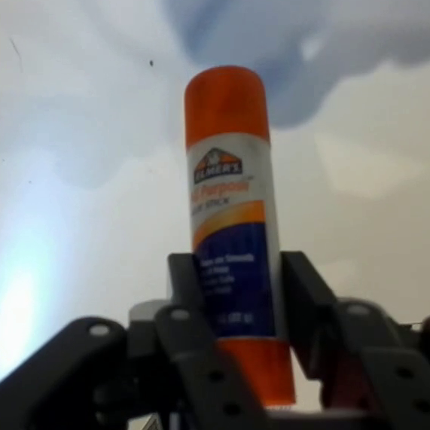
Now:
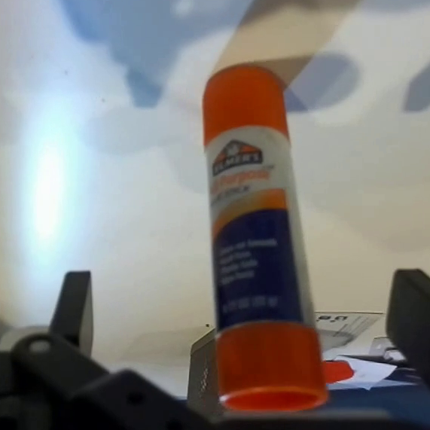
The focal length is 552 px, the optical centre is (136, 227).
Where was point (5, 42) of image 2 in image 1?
out of view
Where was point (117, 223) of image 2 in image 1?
[56, 297]
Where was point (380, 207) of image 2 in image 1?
hidden
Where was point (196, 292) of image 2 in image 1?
hidden
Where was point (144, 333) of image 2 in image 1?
hidden
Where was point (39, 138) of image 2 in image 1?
out of view
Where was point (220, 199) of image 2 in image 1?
moved
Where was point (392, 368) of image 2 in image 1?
out of view
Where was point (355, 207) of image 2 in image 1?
hidden
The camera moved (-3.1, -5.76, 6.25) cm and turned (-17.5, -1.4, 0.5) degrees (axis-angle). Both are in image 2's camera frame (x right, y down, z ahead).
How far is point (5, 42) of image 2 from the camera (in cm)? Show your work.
Same point in image 1: out of view, so can't triangulate
Depth by eye ≈ 17.0 cm
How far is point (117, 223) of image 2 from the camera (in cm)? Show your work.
Same point in image 1: (56, 297)
Lens distortion: small
With the camera's turn undone = (56, 297) rotated by (17.5, 1.4, -0.5) degrees = (69, 128)
Parallax in y = 128 − 223 = -95 px
Pixels from centre = 128 − 227 = -99 px
Depth = (focal length × move down − pixels from centre × move ahead) / parallax = (552 × (-5.76) − (-99) × 6.25) / (-95) = (-3179.52 − (-618.75)) / (-95) = -2560.77 / (-95) = 27.0 cm
